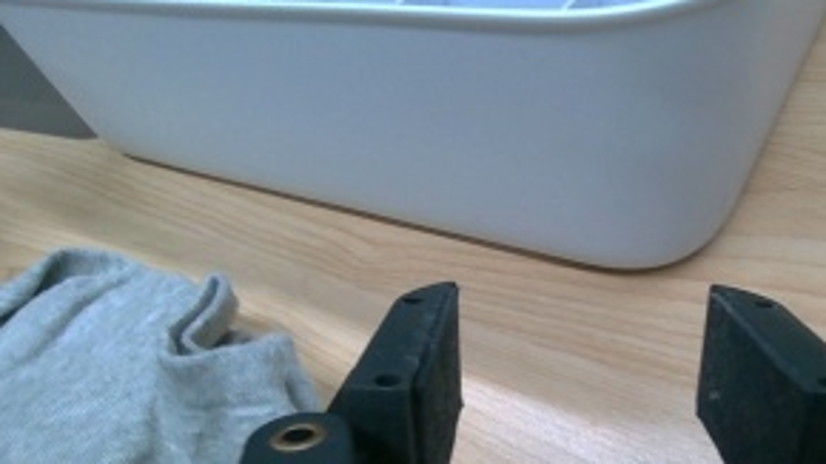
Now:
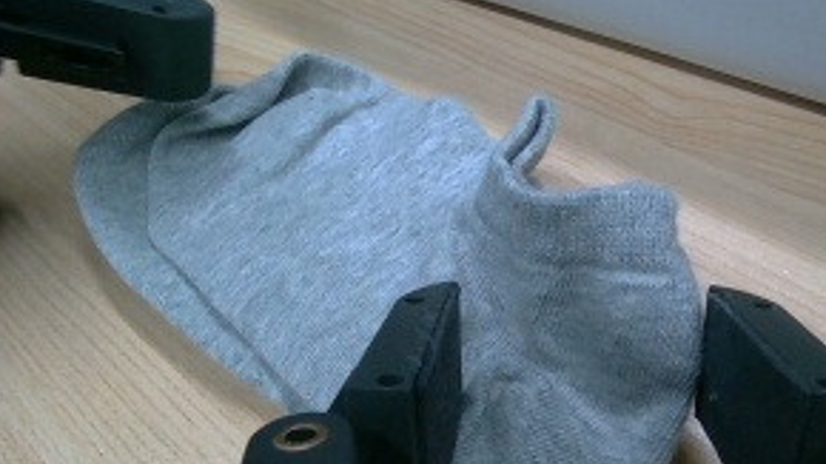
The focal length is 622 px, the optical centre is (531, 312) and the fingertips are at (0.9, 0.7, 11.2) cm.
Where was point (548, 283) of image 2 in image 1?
[199, 423]
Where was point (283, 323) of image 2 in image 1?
out of view
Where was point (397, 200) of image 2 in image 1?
[118, 368]
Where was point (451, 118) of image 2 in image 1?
[174, 291]
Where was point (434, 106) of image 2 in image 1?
[162, 283]
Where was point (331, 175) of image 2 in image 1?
[75, 351]
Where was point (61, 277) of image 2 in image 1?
out of view
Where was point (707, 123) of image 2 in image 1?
[393, 265]
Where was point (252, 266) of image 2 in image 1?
out of view
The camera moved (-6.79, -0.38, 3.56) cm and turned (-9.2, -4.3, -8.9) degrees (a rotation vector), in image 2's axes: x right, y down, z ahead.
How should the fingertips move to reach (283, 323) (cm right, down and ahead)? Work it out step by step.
Same point in image 1: out of view, so can't triangulate
Depth ≈ 12.3 cm
Right of the camera = (x - centre x) × depth / focal length = (283 - 531) × 12.3 / 622 = -4.9 cm
Down from the camera = (y - centre y) × depth / focal length = (323 - 312) × 12.3 / 622 = 0.2 cm
From the fingertips = (right, down, depth) - fingertips = (-4.9, 0.2, 12.3) - (0.9, 0.7, 11.2) = (-5.8, -0.5, 1.1) cm
Is that point where the fingertips would close? no
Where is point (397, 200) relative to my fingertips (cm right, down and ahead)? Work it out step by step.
Same point in image 1: (118, 368)
Lens distortion: small
Corrected for the turn = (118, 368) rotated by (9.2, 4.3, 8.9) degrees = (184, 209)
Parallax in x = 184 - 397 = -213 px
Pixels from centre = 184 - 531 = -347 px
Depth = (focal length × move right - pixels from centre × move ahead) / parallax = (622 × (-6.79) - (-347) × 3.56) / (-213) = (-4223.38 - (-1235.32)) / (-213) = -2988.06 / (-213) = 14.0 cm
Right of the camera = (x - centre x) × depth / focal length = (397 - 531) × 14.0 / 622 = -3.0 cm
Down from the camera = (y - centre y) × depth / focal length = (200 - 312) × 14.0 / 622 = -2.5 cm
From the fingertips = (right, down, depth) - fingertips = (-3.0, -2.5, 14.0) - (0.9, 0.7, 11.2) = (-3.9, -3.2, 2.8) cm
Is that point where the fingertips would close? no
